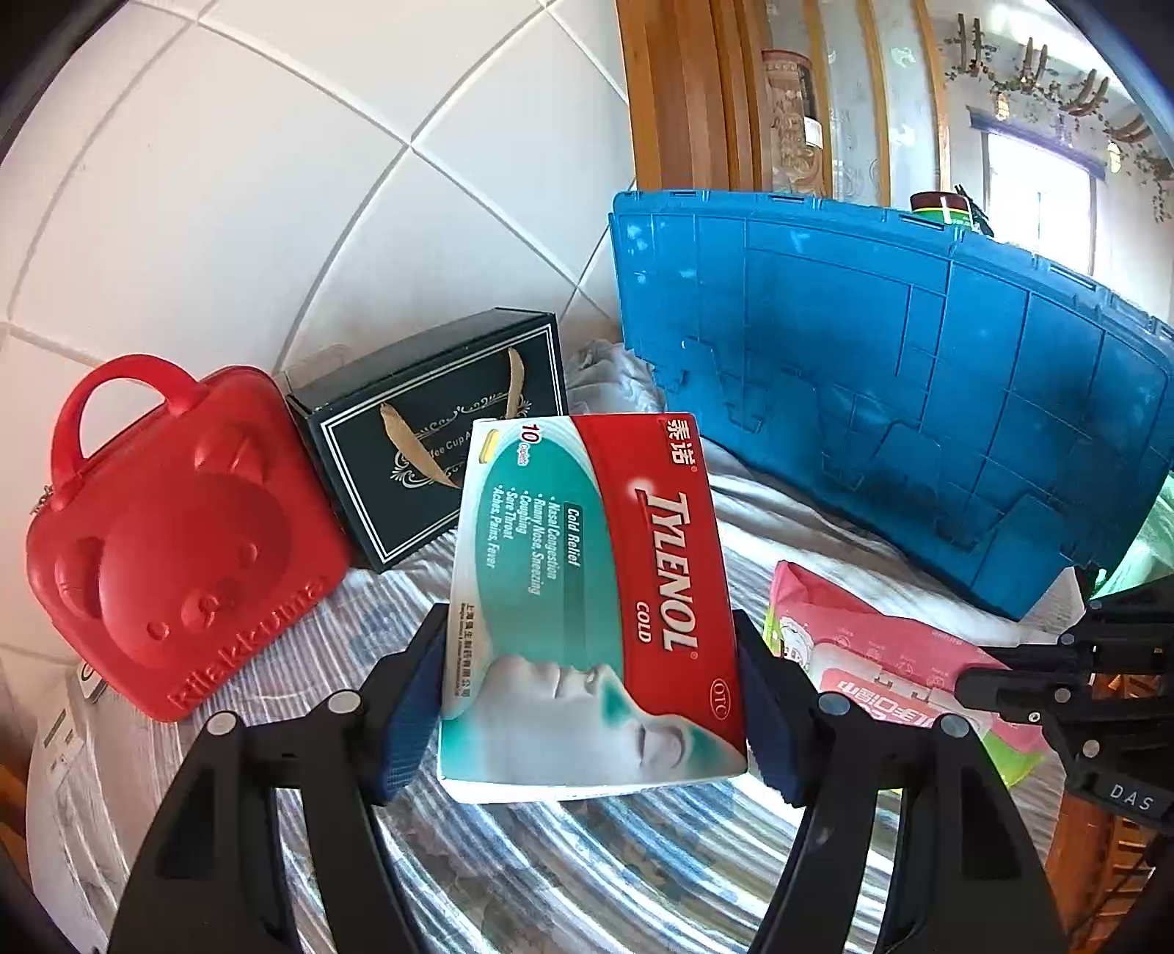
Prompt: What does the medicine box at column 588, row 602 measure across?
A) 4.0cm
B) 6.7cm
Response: B

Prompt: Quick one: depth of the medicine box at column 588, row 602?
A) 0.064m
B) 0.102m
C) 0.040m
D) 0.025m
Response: B

